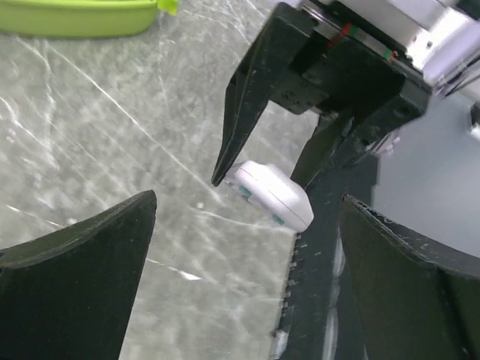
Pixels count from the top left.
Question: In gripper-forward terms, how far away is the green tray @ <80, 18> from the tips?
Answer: around 32.9 cm

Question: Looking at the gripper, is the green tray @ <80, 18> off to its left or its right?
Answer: left

